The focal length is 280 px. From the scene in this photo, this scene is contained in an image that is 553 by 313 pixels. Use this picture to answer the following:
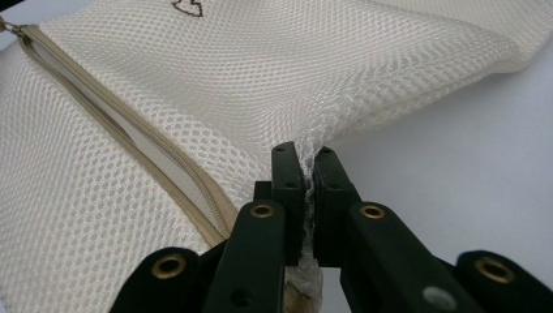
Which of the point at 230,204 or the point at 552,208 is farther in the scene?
the point at 552,208

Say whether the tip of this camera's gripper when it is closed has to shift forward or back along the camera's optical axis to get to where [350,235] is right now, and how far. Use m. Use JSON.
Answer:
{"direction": "back", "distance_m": 0.044}

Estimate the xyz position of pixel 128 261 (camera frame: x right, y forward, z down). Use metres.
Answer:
(-0.056, 0.106, 0.040)

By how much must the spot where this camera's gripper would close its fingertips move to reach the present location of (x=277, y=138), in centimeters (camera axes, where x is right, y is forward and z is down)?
(-0.8, 4.1, -1.6)

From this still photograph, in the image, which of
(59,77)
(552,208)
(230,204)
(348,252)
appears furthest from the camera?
(59,77)

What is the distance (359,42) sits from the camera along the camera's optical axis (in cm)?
18.9

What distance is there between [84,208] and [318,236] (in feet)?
0.359

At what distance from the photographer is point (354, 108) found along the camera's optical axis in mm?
110

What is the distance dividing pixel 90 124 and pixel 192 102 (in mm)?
58

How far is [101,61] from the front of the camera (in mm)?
181

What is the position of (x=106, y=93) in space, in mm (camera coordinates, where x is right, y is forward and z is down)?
(-96, 160, -36)

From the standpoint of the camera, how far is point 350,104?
0.110m

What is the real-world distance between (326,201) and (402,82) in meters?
0.070

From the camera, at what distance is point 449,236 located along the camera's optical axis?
144 mm

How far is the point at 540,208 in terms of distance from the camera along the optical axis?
146mm

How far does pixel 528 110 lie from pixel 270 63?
0.169 metres

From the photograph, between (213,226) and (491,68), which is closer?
(213,226)

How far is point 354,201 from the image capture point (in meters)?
0.076

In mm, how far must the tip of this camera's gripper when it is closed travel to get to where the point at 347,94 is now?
37

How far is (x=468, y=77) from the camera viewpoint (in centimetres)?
13.8

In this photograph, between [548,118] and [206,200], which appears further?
[548,118]

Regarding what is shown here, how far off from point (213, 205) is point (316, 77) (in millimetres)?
121

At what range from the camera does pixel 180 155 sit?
0.119m

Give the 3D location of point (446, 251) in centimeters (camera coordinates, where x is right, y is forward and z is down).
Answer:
(8.5, 14.1, 4.7)

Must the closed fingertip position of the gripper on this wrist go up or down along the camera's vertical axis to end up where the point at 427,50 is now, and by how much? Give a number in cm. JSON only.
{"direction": "up", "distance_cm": 6.3}

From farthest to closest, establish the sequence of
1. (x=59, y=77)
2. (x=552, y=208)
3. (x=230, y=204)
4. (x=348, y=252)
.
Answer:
(x=59, y=77), (x=552, y=208), (x=230, y=204), (x=348, y=252)

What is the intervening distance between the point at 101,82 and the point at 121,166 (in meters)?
0.067
